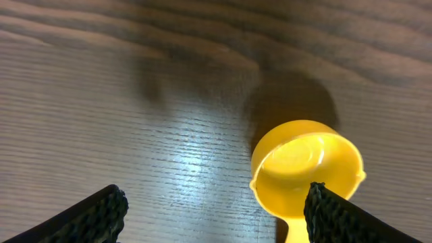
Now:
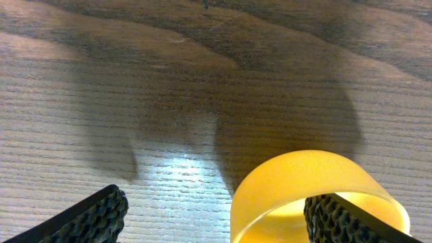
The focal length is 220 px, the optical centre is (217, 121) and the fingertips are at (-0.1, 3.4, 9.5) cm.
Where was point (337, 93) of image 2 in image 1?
[321, 88]
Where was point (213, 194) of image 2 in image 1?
[237, 156]
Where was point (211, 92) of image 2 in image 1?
[242, 84]
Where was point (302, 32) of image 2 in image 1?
[299, 49]
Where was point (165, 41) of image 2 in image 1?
[217, 50]
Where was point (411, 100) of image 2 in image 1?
[368, 95]
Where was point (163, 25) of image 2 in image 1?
[217, 40]
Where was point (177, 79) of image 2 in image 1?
[222, 74]
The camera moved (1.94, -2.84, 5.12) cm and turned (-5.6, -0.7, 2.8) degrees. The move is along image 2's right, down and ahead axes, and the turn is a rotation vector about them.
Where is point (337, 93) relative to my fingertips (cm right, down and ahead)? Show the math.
Match in image 1: (321, 88)
Lens distortion: small
With the camera's turn undone = (321, 88) rotated by (5.6, 0.7, -2.8) degrees = (324, 60)
Shift in y = 60 - 93 = -33 px
Pixels from centre = 60 - 121 = -61 px
Depth = (focal length × move down - pixels from centre × move ahead) / shift = (220 × (-2.84) - (-61) × 5.12) / (-33) = (-624.8 - (-312.32)) / (-33) = -312.48 / (-33) = 9.5 cm
Right of the camera = (x - centre x) × depth / focal length = (337 - 217) × 9.5 / 220 = 5.2 cm
Down from the camera = (y - centre y) × depth / focal length = (93 - 121) × 9.5 / 220 = -1.2 cm
Offset = (right, down, depth) - fingertips = (5.2, -1.2, 9.5) - (-0.1, 3.4, 9.5) = (5.3, -4.6, 0.0) cm
If I closed now, would that point be between the fingertips? no
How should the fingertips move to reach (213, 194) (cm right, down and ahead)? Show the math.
Match in image 1: (237, 156)
Lens distortion: small
With the camera's turn undone = (237, 156) rotated by (5.6, 0.7, -2.8) degrees = (241, 133)
Shift in y = 133 - 194 = -61 px
Pixels from centre = 133 - 121 = 12 px
Depth = (focal length × move down - pixels from centre × move ahead) / shift = (220 × (-2.84) - 12 × 5.12) / (-61) = (-624.8 - 61.44) / (-61) = -686.24 / (-61) = 11.2 cm
Right of the camera = (x - centre x) × depth / focal length = (213 - 217) × 11.2 / 220 = -0.2 cm
Down from the camera = (y - centre y) × depth / focal length = (194 - 121) × 11.2 / 220 = 3.7 cm
Offset = (right, down, depth) - fingertips = (-0.2, 3.7, 11.2) - (-0.1, 3.4, 9.5) = (-0.1, 0.3, 1.7) cm
If I closed now, would that point be between the fingertips? maybe
